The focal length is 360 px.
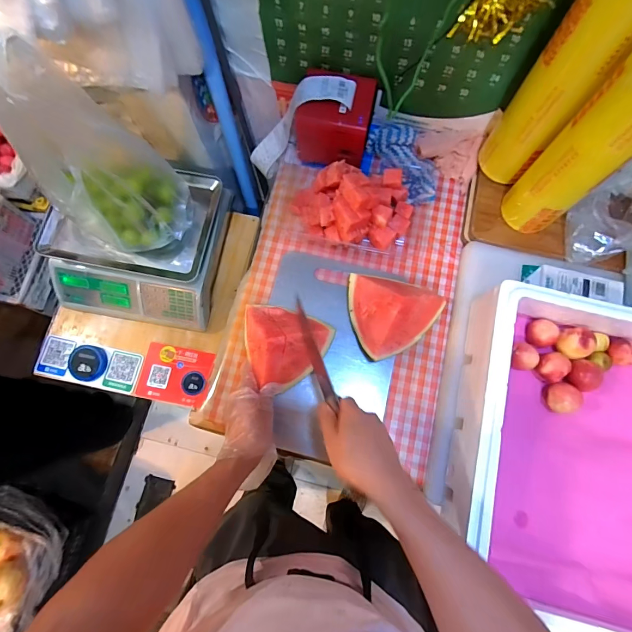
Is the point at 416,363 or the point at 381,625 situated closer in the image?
the point at 381,625

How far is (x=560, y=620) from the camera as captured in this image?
1.310 feet

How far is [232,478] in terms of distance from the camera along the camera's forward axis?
45.8 cm

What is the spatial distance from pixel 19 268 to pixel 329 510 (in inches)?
47.19

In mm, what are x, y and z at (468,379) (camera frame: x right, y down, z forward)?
(231, 96, 544)

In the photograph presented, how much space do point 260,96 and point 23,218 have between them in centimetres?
82.8

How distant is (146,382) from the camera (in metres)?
0.79

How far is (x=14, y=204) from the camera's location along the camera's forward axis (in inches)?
41.36

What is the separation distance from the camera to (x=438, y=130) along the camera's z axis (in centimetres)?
70.4

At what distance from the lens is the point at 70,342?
32.02 inches

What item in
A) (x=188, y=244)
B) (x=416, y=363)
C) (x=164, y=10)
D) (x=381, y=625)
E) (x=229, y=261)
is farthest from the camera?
(x=229, y=261)

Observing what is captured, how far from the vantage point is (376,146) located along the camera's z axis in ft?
2.31

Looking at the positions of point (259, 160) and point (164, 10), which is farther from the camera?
point (259, 160)

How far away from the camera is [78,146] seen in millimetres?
498

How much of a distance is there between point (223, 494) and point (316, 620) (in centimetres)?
17.1

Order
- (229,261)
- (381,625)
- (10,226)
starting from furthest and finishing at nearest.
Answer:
1. (10,226)
2. (229,261)
3. (381,625)

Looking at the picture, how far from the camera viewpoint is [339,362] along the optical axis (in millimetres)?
614

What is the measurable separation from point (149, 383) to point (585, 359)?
32.12 inches

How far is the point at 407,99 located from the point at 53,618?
0.82 m

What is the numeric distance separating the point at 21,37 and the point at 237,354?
0.46 m

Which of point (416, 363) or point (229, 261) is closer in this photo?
point (416, 363)

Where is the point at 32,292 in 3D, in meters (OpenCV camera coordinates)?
(-0.867, -0.073, 1.102)

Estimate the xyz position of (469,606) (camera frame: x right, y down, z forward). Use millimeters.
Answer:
(141, 265, 328)
